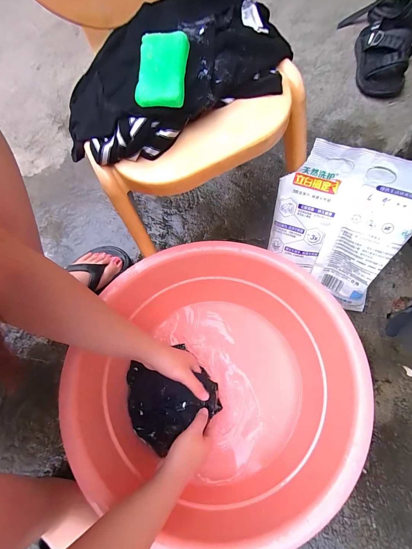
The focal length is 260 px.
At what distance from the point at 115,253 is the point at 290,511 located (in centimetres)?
57.6

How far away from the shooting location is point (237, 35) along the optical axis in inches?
14.85

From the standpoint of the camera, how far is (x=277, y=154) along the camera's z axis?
69.4 centimetres

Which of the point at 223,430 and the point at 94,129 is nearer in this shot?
the point at 94,129

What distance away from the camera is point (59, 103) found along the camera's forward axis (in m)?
0.866

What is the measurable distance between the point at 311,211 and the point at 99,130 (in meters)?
0.360

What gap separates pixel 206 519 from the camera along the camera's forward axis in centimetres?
31.8

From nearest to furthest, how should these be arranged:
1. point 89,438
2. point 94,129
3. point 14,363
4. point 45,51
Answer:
1. point 89,438
2. point 94,129
3. point 14,363
4. point 45,51

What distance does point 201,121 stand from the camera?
1.229 feet

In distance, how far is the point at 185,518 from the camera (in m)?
0.320

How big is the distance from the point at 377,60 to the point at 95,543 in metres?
0.985

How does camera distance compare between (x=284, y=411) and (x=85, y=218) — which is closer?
(x=284, y=411)

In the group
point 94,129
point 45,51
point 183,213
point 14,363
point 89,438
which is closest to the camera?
point 89,438

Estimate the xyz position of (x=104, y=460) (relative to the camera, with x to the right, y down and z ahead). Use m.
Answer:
(-0.149, 0.274, 0.353)

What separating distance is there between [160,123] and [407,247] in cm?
57.5

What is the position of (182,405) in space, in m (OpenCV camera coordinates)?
(-0.038, 0.221, 0.409)

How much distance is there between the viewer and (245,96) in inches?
14.91

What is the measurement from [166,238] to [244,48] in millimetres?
391

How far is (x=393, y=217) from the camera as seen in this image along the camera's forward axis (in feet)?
1.406

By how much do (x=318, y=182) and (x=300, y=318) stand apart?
241mm

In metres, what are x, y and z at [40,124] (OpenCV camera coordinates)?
(-0.502, -0.447, 0.848)

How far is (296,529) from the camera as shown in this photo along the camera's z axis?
283 millimetres
